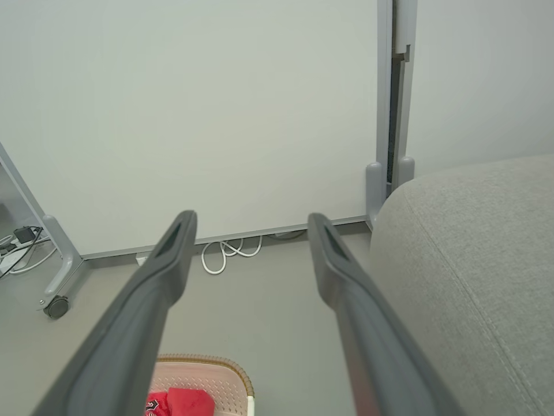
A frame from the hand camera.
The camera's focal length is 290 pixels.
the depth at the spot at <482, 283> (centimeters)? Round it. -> The depth is 27 cm.
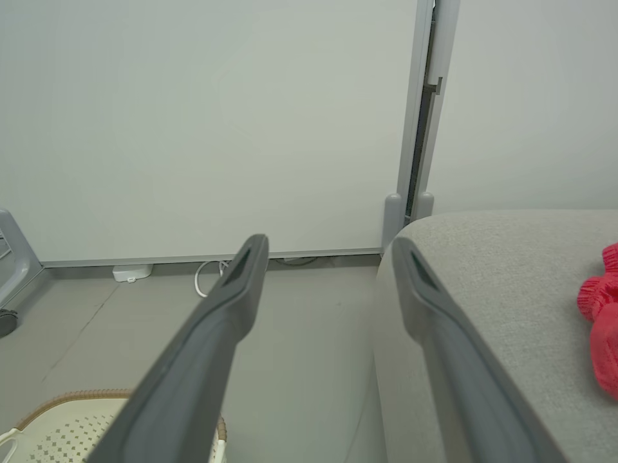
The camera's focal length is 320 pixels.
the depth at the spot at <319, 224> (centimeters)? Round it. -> The depth is 79 cm.
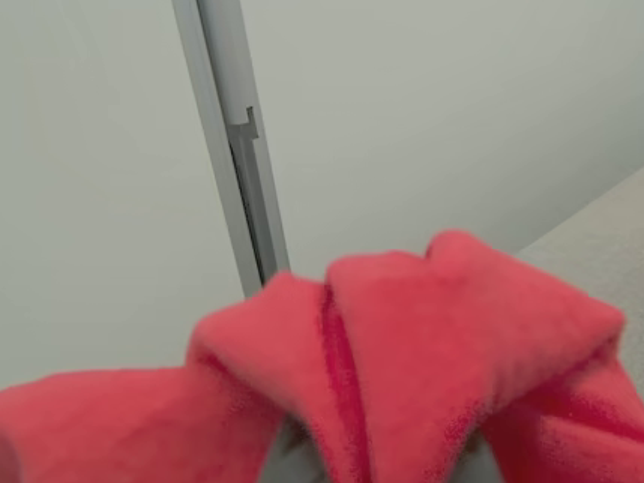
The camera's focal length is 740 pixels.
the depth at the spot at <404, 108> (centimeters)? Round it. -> The depth is 94 cm.
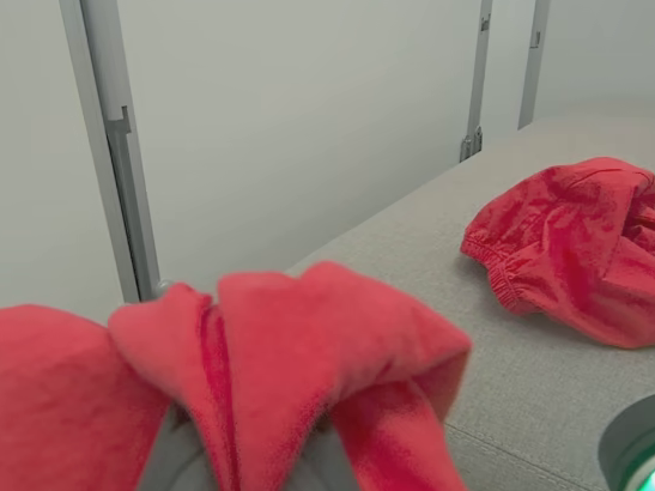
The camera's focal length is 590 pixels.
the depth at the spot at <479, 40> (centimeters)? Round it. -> The depth is 150 cm.
